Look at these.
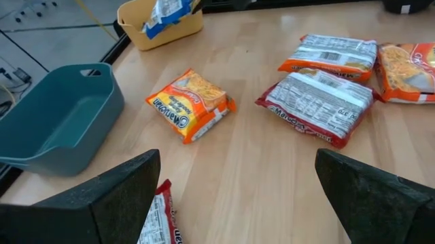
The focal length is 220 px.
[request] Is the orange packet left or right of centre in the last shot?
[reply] right
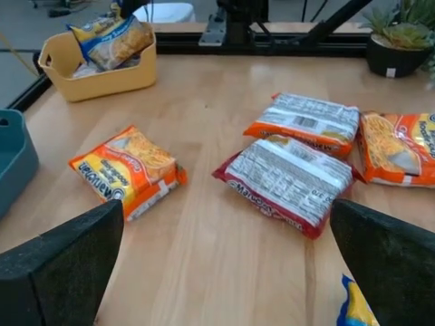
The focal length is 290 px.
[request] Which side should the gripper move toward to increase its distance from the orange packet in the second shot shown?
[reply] right
